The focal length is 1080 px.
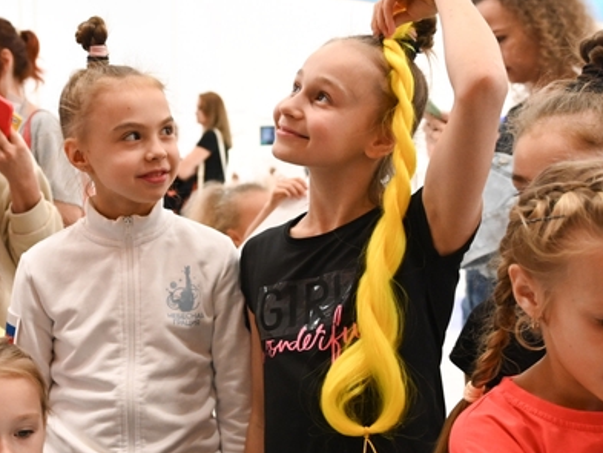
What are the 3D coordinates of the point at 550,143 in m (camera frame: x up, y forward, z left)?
(0.15, 1.90, -0.44)

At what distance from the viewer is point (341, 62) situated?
2004mm

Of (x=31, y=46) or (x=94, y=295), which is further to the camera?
(x=31, y=46)

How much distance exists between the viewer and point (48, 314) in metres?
2.18

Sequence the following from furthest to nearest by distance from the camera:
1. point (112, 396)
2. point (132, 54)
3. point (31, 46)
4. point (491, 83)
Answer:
point (31, 46) → point (132, 54) → point (112, 396) → point (491, 83)

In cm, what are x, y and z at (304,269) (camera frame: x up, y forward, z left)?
(-8, 198, -1)

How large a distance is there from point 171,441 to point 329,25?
7176mm

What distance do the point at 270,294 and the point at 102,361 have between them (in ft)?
1.25

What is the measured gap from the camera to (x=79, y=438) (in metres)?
2.10

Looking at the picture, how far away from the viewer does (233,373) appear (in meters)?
2.15

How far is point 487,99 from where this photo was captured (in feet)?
5.68

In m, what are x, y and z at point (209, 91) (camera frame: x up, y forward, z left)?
(1.00, 7.97, 0.68)

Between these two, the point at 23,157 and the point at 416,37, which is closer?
the point at 416,37

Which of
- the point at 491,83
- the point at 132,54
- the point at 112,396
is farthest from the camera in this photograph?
the point at 132,54

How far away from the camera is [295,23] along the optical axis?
28.3 feet

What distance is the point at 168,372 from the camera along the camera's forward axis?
2115 millimetres

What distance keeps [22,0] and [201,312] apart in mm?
5386

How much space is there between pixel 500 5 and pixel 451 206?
120cm

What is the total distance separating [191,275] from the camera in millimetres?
2168

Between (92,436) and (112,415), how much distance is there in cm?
6

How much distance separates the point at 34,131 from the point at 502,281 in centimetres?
226

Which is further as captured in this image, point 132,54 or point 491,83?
point 132,54

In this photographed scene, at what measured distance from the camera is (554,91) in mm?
2039
